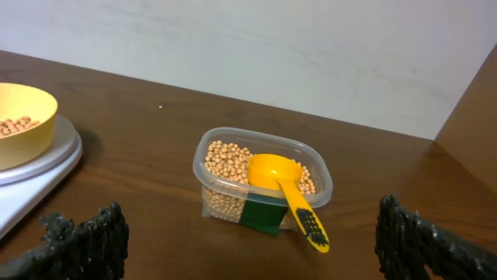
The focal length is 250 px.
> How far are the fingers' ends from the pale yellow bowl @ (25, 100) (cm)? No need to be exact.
35 centimeters
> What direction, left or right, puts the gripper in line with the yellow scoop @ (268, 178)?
right
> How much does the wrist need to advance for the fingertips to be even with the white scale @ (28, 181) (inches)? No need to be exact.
6 inches
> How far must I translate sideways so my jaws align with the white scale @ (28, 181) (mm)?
left: 229 millimeters
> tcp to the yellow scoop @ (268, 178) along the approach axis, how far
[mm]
160 millimeters
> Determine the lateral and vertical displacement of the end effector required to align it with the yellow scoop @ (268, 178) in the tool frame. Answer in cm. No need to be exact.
right: 2 centimeters / down: 8 centimeters
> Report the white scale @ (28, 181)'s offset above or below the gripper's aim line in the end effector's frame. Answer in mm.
down: 78 millimeters
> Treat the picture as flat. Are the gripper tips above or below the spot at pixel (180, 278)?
above
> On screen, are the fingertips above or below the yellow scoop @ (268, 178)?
below
